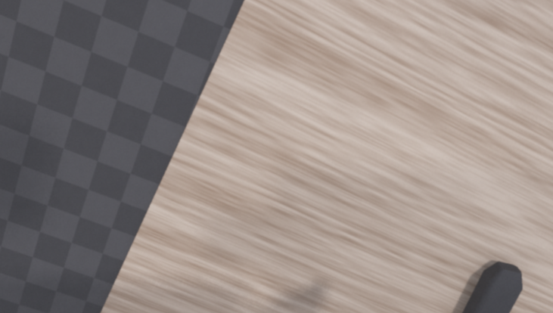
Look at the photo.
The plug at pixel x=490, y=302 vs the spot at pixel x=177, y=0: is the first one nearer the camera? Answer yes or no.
no
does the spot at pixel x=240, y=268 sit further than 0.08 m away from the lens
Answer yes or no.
yes
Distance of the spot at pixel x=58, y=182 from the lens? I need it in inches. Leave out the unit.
7.1
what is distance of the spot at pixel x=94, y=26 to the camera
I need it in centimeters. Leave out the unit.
15.9
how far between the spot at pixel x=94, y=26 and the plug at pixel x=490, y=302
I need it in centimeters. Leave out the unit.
17.7
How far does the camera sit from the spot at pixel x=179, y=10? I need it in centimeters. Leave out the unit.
15.7
